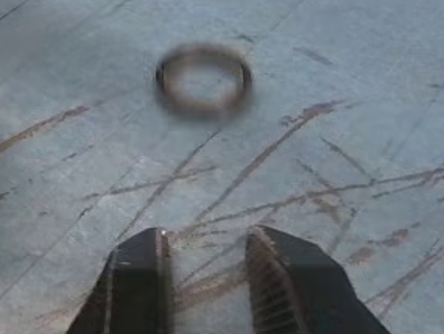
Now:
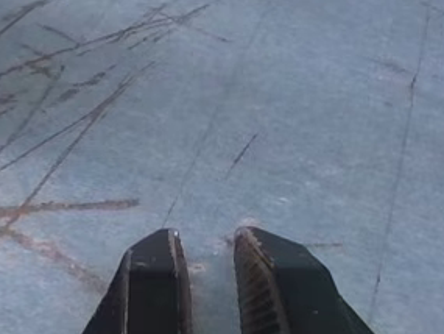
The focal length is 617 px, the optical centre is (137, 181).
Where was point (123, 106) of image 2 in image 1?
[433, 289]
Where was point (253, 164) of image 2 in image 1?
out of view
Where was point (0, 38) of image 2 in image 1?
[277, 150]
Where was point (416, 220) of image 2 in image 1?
out of view
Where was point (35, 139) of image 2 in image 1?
hidden
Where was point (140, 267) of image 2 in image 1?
on the gripper
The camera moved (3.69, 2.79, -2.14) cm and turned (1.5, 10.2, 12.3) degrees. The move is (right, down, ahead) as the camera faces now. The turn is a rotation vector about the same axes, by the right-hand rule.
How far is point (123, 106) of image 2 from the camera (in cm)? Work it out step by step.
Same point in image 1: (433, 289)
Lens distortion: small
Corrected for the turn = (433, 289) rotated by (-1.5, -10.2, -12.3) degrees = (325, 248)
Parallax in x = 325 - 123 = 202 px
Pixels from centre = 325 - 137 = 188 px
Depth = (focal length * move right - pixels from centre * move ahead) / parallax = (617 * 3.69 - 188 * (-2.14)) / 202 = (2276.73 - (-402.32)) / 202 = 2679.05 / 202 = 13.3 cm
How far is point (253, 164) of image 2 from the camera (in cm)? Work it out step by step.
Same point in image 1: out of view, so can't triangulate
Estimated depth ~ 12.2 cm
